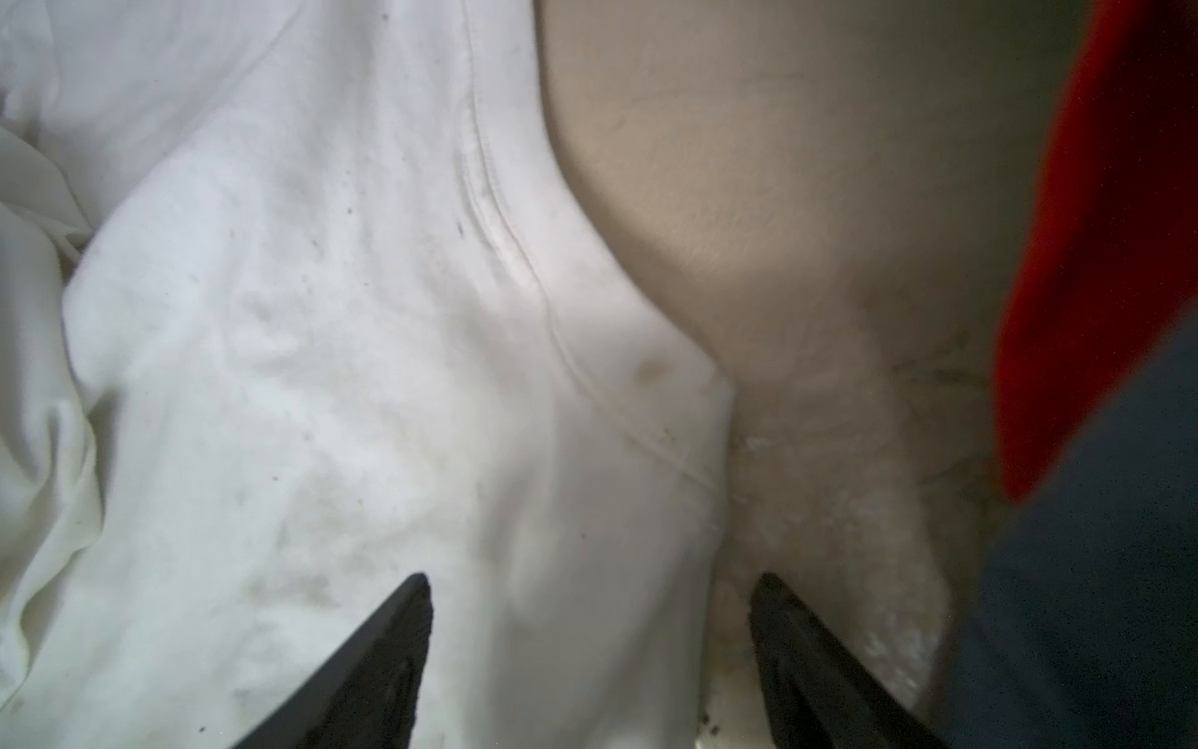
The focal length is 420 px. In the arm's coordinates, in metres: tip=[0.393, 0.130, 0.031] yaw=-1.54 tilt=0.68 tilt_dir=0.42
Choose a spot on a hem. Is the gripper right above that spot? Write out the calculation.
Hem: pixel (621, 344)
Where the gripper would land: (602, 593)
Error right in the image ≈ 0.006 m
Error up in the image ≈ 0.059 m
Image right, in the arm's axes = (cos(yaw), sin(yaw)) = (cos(-1.54), sin(-1.54)) = (0.031, -1.000)
Image up, in the arm's axes = (-sin(yaw), cos(yaw)) = (1.000, 0.031)
Move = error right × image right + error up × image up = 0.006 × (0.031, -1.000) + 0.059 × (1.000, 0.031) = (0.059, -0.004) m
New position = tip + move = (0.393, 0.130) + (0.059, -0.004) = (0.452, 0.126) m
Distance to move = √(0.059² + (-0.004)²) = 0.059 m
Lined up (within 0.02 m)? 0.059 ≥ 0.02, so no
